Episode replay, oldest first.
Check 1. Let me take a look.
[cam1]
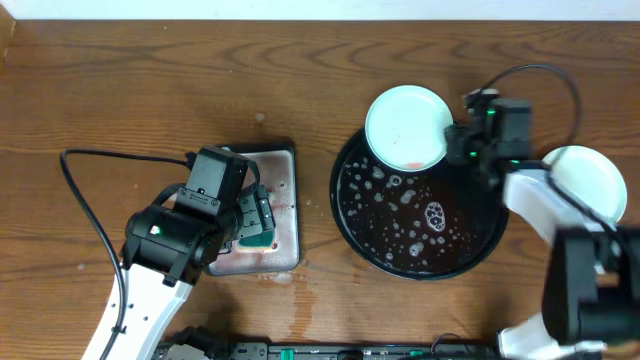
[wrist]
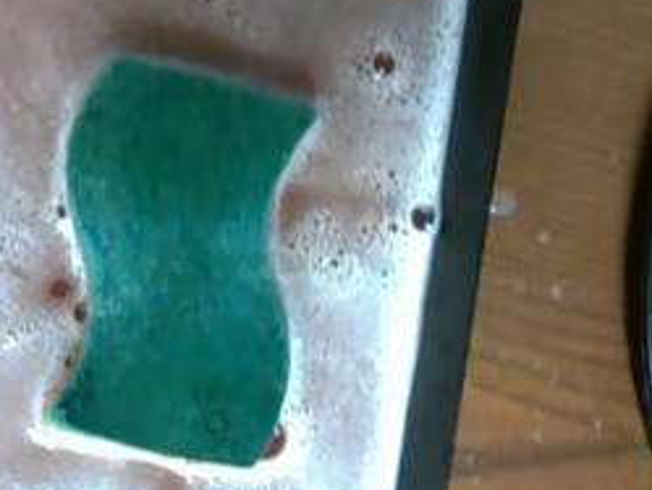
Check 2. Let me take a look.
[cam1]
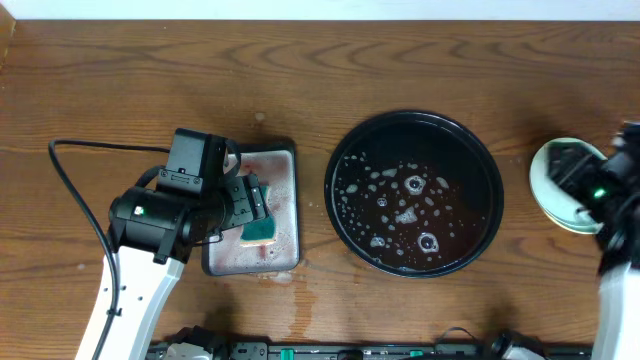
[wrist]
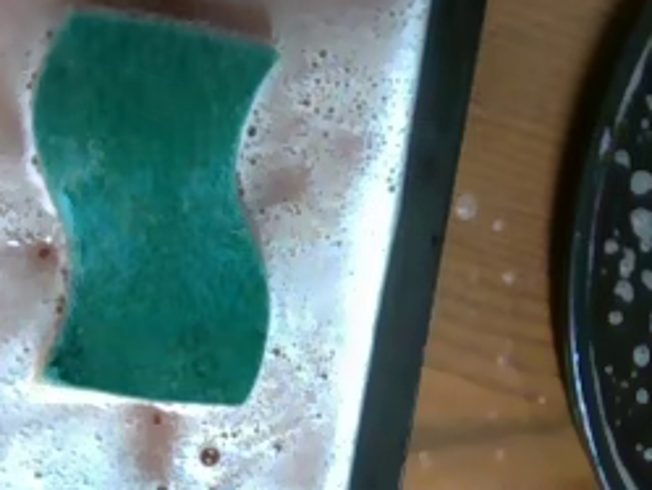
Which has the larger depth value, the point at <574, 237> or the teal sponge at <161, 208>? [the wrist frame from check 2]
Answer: The point at <574, 237>.
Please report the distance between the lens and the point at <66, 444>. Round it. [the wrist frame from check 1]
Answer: About 10in.
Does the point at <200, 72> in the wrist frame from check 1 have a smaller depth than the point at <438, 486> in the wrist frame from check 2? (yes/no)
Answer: Yes.
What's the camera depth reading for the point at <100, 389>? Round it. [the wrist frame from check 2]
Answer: About 10in.
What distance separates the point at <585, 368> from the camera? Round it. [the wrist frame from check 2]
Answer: About 13in.
